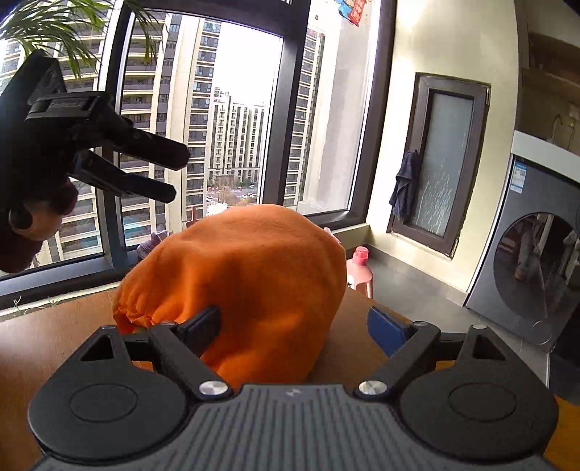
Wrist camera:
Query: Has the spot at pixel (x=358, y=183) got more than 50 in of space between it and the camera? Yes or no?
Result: Yes
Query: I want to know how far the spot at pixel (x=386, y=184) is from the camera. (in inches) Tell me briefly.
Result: The depth of the spot at pixel (x=386, y=184) is 66.2 in.
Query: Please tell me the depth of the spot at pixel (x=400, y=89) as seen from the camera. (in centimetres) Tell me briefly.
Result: The range from the camera to the spot at pixel (x=400, y=89) is 142.5 cm.
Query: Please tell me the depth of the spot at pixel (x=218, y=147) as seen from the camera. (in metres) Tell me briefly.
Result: In this image, the depth of the spot at pixel (x=218, y=147) is roughly 1.047 m.
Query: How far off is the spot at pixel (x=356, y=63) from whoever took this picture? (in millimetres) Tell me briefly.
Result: The spot at pixel (x=356, y=63) has a depth from the camera of 1401 mm.
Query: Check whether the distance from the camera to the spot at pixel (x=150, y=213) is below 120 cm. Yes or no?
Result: Yes
